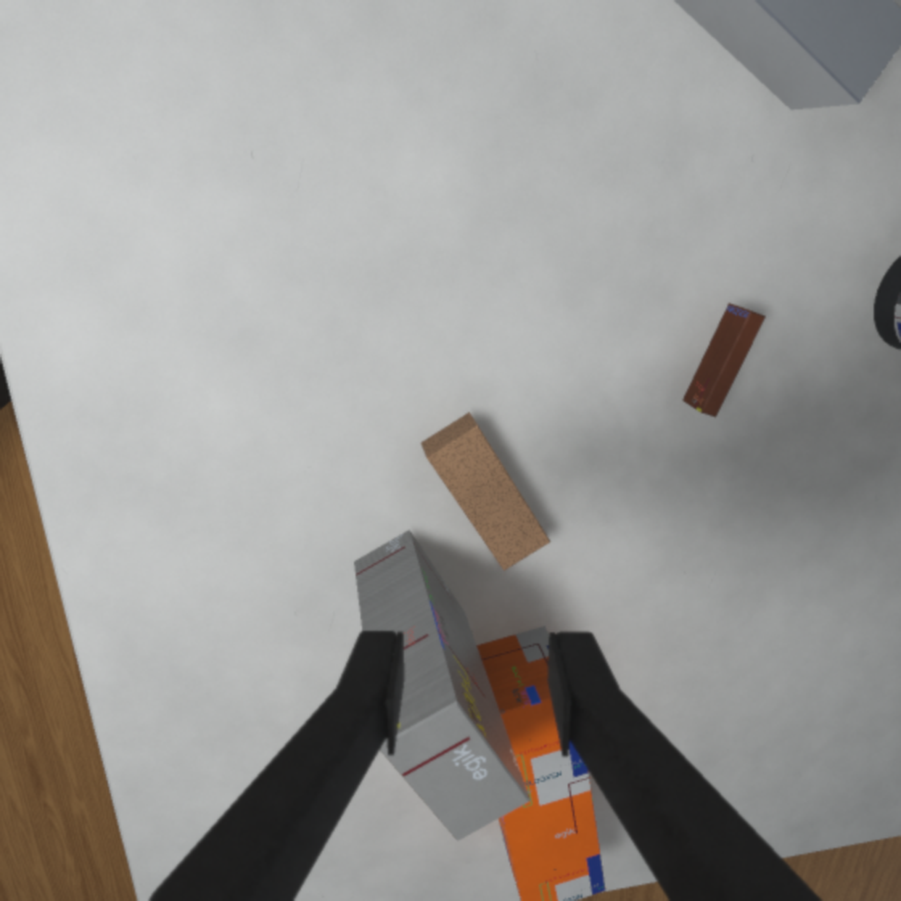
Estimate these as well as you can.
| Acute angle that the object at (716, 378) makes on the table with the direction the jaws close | 70 degrees |
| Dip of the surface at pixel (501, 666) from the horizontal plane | 90 degrees |
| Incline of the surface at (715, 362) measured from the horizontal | 89 degrees |
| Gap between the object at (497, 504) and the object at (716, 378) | 10.0 centimetres |
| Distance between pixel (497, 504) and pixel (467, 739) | 12.3 centimetres |
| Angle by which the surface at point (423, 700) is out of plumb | 0 degrees |
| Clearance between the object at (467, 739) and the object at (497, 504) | 3.1 centimetres |
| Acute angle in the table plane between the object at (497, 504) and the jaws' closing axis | 60 degrees |
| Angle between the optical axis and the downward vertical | 25 degrees |
